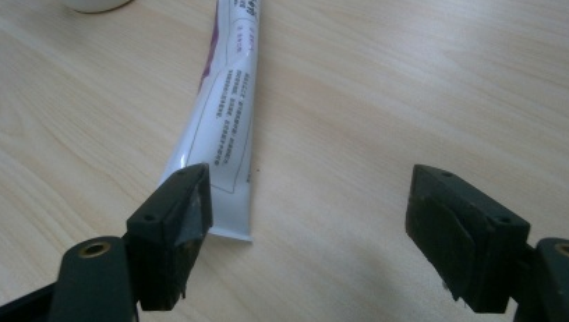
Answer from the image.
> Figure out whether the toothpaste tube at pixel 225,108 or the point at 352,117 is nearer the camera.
The toothpaste tube at pixel 225,108.
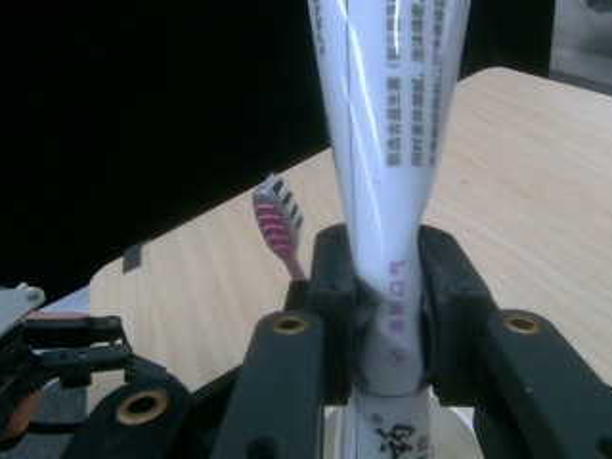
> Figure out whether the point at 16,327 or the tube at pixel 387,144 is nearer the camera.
The tube at pixel 387,144.
